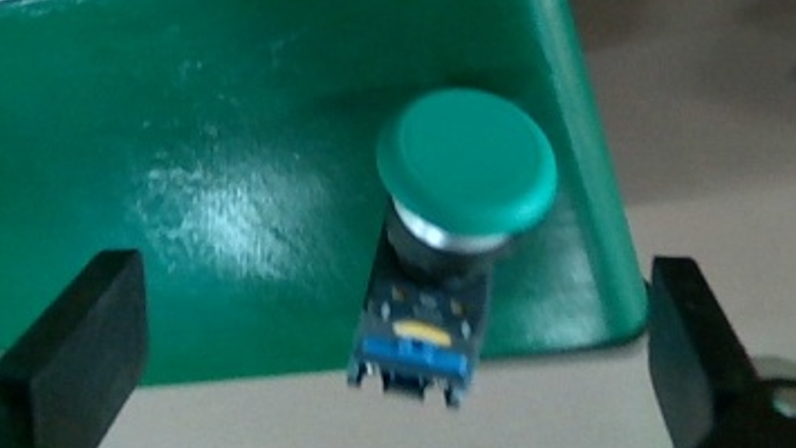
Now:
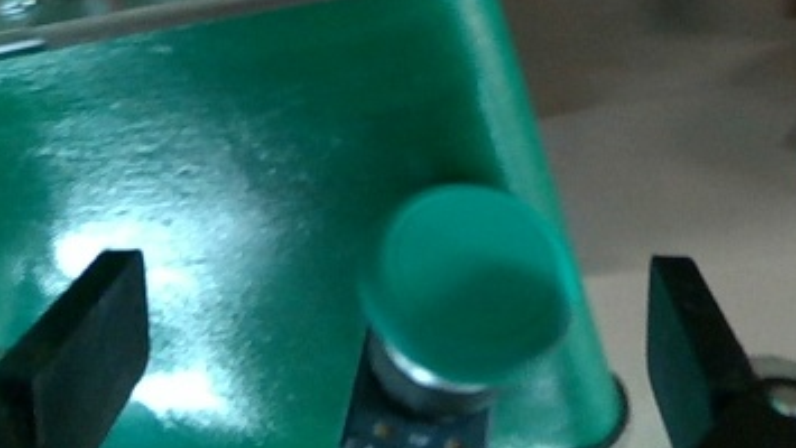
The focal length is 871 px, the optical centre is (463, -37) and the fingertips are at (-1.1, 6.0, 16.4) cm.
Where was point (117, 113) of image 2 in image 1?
[217, 23]
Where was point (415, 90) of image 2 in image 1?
out of view
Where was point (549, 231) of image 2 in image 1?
[585, 130]
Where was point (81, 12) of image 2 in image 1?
out of view
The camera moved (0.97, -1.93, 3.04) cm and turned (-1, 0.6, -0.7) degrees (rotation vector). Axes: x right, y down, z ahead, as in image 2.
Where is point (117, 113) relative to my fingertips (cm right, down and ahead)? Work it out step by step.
In image 1: (217, 23)
Lens distortion: small
With the camera's turn undone = (217, 23) rotated by (1, -0.6, 0.7) degrees = (207, 5)
Disparity in y = 5 - 113 = -108 px
Pixels from centre = 5 - (-37) = 42 px
Depth = (focal length * move down - pixels from centre * move ahead) / disparity = (871 * (-1.93) - 42 * 3.04) / (-108) = (-1681.03 - 127.68) / (-108) = -1808.71 / (-108) = 16.7 cm
Right of the camera = (x - centre x) * depth / focal length = (117 - 463) * 16.7 / 871 = -6.6 cm
Down from the camera = (y - centre y) * depth / focal length = (113 - (-37)) * 16.7 / 871 = 2.9 cm
Offset = (right, down, depth) - fingertips = (-6.6, 2.9, 16.7) - (-1.1, 6.0, 16.4) = (-5.5, -3.1, 0.3) cm
Between the fingers? no
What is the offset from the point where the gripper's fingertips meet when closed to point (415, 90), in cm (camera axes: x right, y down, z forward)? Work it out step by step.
In image 1: out of view, so can't triangulate
Depth: about 15.7 cm
Right of the camera = (x - centre x) * depth / focal length = (415 - 463) * 15.7 / 871 = -0.9 cm
Down from the camera = (y - centre y) * depth / focal length = (90 - (-37)) * 15.7 / 871 = 2.3 cm
Offset = (right, down, depth) - fingertips = (-0.9, 2.3, 15.7) - (-1.1, 6.0, 16.4) = (0.2, -3.7, -0.7) cm
Between the fingers? no
